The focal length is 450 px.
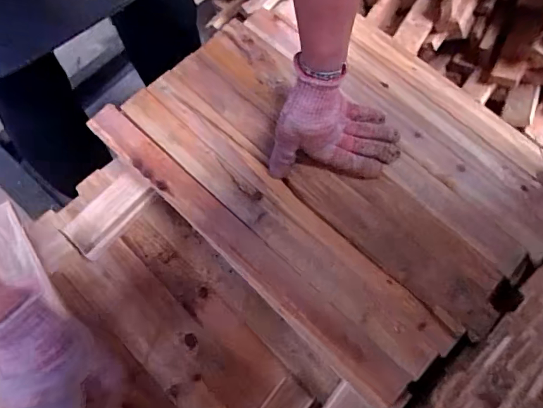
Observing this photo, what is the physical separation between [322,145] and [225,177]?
124mm

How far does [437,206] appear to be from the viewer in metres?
0.526

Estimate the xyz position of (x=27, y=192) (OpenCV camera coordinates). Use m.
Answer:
(-0.501, -0.023, 0.916)

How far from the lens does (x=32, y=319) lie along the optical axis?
36.8 centimetres

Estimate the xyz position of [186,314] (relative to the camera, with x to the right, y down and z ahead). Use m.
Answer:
(-0.107, 0.139, 0.562)

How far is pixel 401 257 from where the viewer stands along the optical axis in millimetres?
511

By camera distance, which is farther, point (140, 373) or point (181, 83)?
point (181, 83)

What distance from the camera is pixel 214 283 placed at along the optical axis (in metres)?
0.575

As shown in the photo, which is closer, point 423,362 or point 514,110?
point 423,362

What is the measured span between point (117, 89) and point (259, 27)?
0.651 meters

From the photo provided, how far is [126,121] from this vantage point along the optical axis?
0.571 metres

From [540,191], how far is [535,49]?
0.791 feet

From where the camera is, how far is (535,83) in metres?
0.648

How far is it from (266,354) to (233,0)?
73.4 centimetres

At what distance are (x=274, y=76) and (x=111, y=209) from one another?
273 mm

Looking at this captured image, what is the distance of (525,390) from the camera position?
1.142 ft

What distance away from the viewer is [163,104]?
0.580m

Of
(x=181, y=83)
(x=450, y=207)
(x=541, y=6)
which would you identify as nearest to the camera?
(x=450, y=207)

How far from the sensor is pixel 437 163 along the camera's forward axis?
1.774ft

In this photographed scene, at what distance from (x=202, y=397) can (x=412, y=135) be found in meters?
0.406

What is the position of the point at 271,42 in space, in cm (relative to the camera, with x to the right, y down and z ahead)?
(0.0, -22.0, 60.7)

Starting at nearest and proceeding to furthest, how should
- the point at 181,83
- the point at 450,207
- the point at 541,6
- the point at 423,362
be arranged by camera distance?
1. the point at 423,362
2. the point at 450,207
3. the point at 181,83
4. the point at 541,6

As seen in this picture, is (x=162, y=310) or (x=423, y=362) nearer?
(x=423, y=362)
